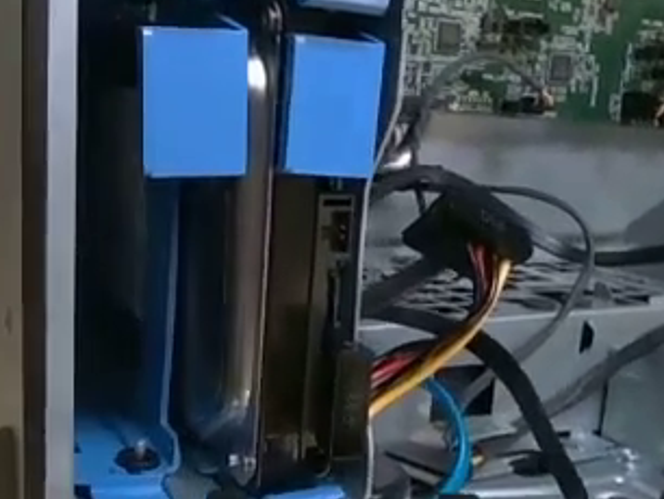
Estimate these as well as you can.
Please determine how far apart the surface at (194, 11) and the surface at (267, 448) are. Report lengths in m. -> 0.088 meters
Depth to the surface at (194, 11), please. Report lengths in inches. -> 6.0 inches
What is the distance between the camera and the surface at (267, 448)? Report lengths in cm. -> 17.7 centimeters
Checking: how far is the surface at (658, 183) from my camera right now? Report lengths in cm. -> 42.4 centimeters
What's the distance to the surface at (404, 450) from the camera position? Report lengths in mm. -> 256 millimeters
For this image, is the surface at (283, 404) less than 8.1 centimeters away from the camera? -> No
